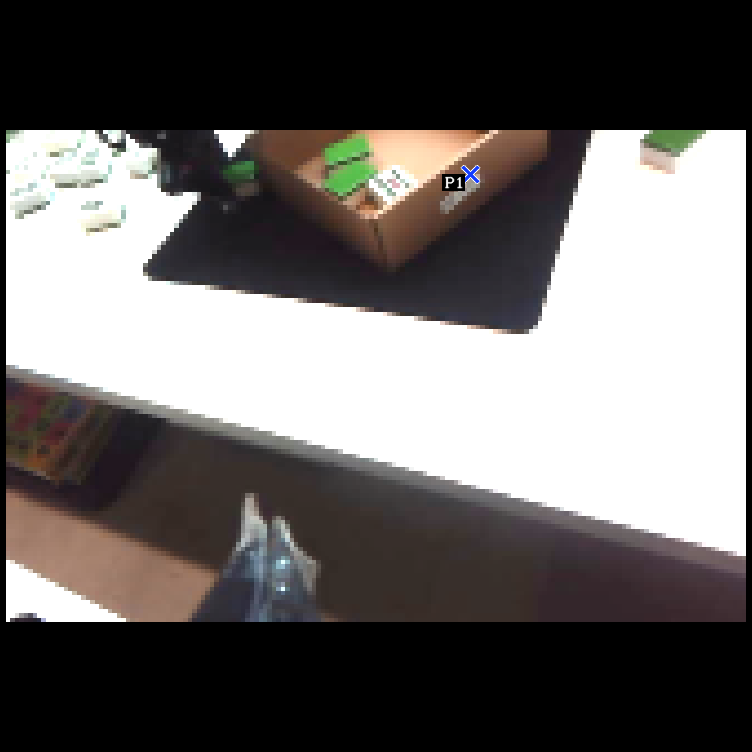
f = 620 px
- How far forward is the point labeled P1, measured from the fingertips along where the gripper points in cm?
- Around 40.6cm
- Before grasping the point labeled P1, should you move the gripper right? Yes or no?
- Yes
